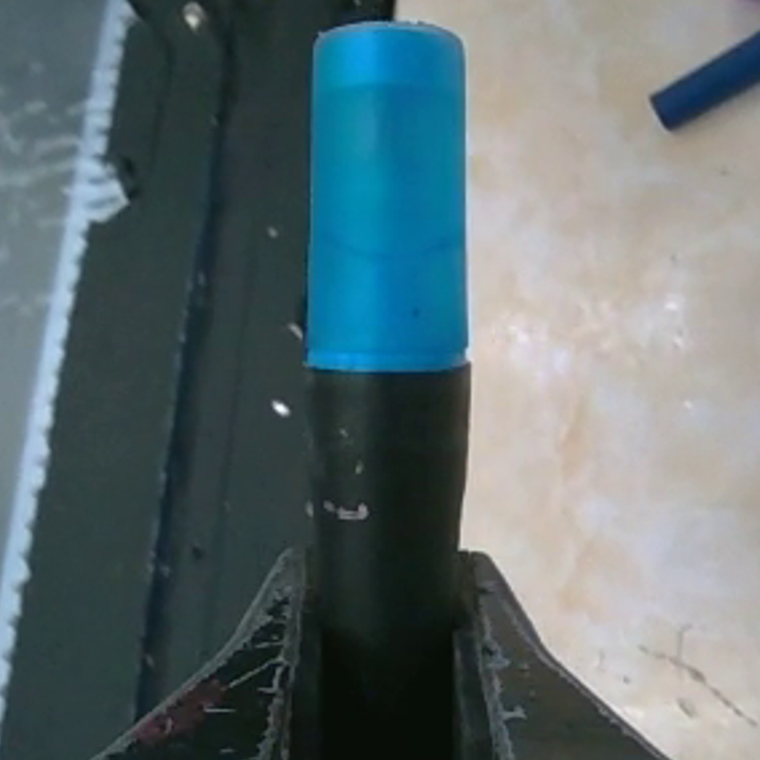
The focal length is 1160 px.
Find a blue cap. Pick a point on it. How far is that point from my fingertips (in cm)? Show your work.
Where the fingertips would meet: pixel (400, 580), depth ≈ 14.9 cm
Blue cap: pixel (386, 271), depth ≈ 10.8 cm
Forward = object depth - fingertip depth = 10.8 - 14.9 = -4.1 cm
Right of the fingertips ≈ 0.0 cm
Down from the fingertips ≈ -3.4 cm
Straight-line distance = √(forward² + right² + down²) = √((-4.1)² + 0.0² + (-3.4)²) = 5.3 cm
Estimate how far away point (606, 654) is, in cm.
28.1
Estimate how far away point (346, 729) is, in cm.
8.9
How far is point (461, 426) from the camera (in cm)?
11.4
